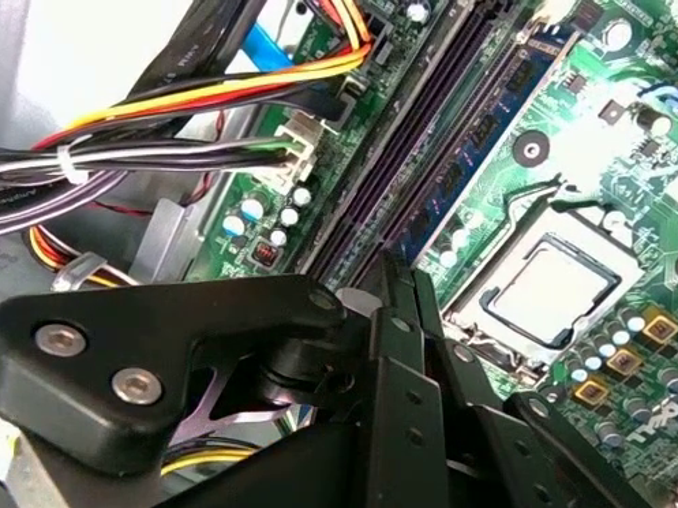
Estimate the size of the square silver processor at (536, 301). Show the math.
Physical size ≈ 5.5 cm
Endpoints: (500, 345), (597, 228)
Size in the image = √((597 - 500)² + (345 - 228)²) = 152 px
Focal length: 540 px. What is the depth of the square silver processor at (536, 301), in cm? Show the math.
Depth = focal length · physical size / size in the image = 540 · 5.5 / 152 = 19.5 cm
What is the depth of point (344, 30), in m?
0.134
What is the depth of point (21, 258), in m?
0.179
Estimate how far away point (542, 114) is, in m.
0.169
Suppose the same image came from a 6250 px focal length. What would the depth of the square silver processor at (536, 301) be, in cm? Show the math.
Depth = focal length · physical size / size in the image = 6250 · 5.5 / 152 = 226.2 cm
